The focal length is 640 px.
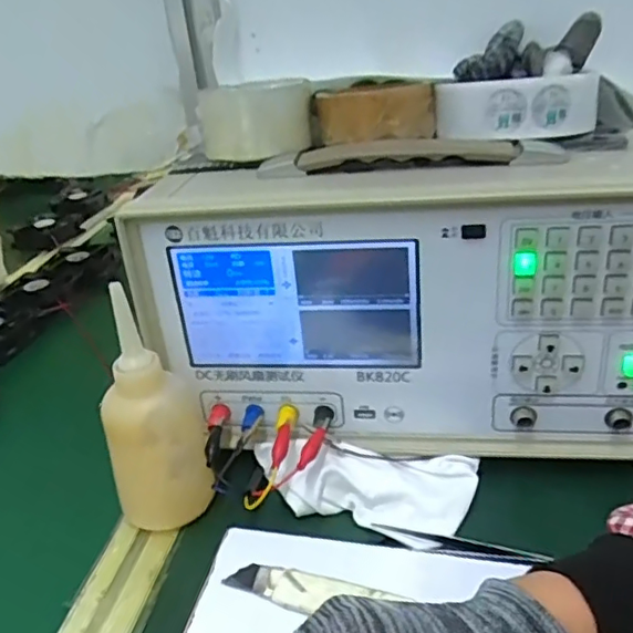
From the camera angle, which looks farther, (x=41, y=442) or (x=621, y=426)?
(x=41, y=442)

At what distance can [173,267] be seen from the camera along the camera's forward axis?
16.30 inches

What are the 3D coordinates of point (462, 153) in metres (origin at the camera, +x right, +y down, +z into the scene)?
(0.091, -0.102, 0.403)

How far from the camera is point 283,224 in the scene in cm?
38.7

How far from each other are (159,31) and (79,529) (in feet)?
1.504

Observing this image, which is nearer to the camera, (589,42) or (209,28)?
(589,42)

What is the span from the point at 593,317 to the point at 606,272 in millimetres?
29

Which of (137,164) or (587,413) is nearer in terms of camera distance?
(587,413)

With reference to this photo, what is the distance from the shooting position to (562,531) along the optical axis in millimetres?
429

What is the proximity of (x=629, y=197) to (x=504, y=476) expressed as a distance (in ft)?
0.652

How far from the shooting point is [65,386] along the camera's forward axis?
0.651 m

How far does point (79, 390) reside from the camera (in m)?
0.655

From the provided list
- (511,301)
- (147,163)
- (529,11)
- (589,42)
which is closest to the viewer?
(511,301)

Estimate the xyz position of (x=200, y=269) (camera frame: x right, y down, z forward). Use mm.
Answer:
(-74, -30, 412)

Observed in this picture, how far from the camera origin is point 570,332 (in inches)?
15.34

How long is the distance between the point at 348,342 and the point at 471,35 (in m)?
0.290

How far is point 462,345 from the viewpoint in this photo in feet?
1.343

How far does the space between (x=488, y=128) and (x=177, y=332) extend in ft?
0.809

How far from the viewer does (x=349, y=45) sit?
0.624 meters

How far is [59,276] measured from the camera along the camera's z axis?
778 millimetres

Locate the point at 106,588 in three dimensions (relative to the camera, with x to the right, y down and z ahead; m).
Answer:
(-0.126, 0.163, 0.386)

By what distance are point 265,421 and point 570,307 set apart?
21.9 cm

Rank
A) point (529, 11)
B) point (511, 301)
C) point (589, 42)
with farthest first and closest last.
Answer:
point (529, 11) > point (589, 42) > point (511, 301)
